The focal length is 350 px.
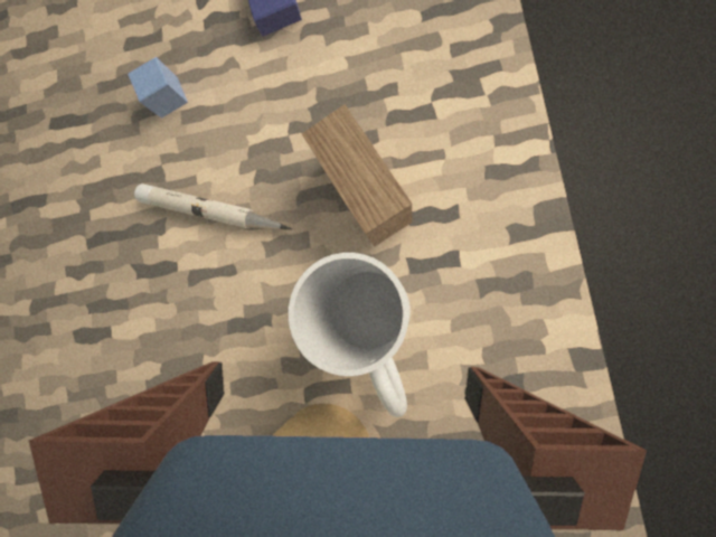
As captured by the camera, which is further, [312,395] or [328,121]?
[312,395]

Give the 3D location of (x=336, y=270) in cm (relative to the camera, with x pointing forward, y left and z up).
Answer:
(23.3, 1.4, -0.1)

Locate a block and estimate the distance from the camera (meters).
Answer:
(359, 176), 0.239 meters

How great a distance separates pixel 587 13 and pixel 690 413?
3.688ft

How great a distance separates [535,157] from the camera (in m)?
0.28

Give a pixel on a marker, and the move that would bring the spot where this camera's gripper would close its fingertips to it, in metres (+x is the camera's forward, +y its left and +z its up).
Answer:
[205, 208], offset (0.152, 0.124, 0.097)

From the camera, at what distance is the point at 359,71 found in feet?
1.01

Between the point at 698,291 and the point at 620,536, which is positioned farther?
the point at 698,291

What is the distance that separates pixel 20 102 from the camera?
14.18 inches

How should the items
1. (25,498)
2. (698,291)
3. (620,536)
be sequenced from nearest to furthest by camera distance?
1. (620,536)
2. (25,498)
3. (698,291)

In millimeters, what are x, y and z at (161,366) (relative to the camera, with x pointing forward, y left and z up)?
(309, 171, -85)

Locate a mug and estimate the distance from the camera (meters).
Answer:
(352, 321), 0.283 meters

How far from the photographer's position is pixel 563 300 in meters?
0.27

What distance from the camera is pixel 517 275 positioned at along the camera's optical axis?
0.27m

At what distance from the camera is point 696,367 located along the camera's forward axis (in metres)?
0.90

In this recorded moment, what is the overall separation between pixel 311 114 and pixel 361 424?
10.32 inches

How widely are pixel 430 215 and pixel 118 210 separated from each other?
0.29m

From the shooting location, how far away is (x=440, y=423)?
27.0cm

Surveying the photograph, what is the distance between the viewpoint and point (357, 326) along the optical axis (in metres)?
0.28

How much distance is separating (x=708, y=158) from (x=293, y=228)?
1206mm
